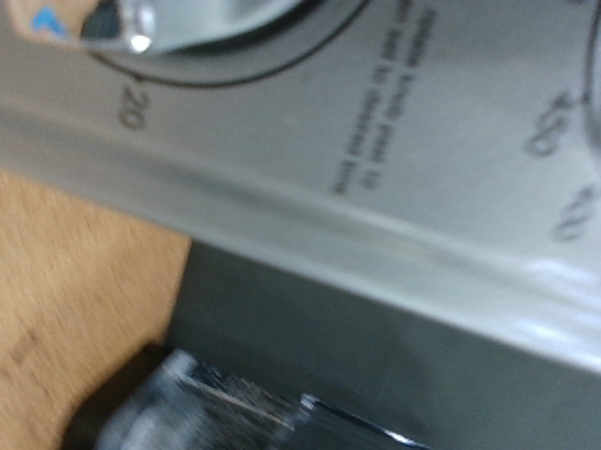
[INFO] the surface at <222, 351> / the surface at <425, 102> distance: 49.3 centimetres.
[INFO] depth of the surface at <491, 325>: 6.5 centimetres.
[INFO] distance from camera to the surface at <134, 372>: 44.4 centimetres.
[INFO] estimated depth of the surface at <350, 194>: 6.1 centimetres.
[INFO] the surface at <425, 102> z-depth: 5.6 centimetres.
